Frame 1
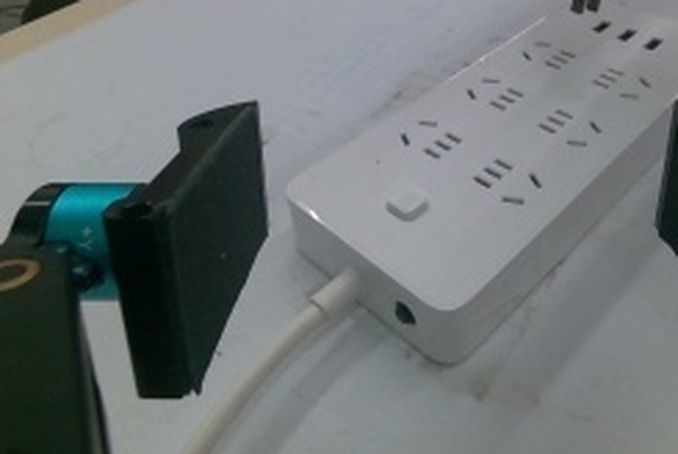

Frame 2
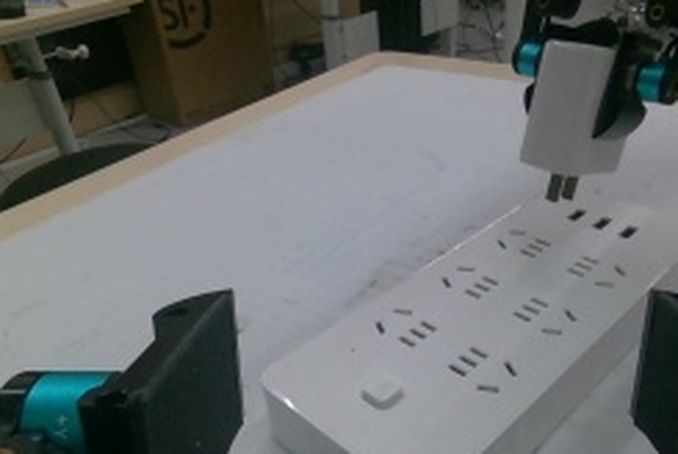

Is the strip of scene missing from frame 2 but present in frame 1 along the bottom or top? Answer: Bottom
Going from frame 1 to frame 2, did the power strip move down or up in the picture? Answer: Down
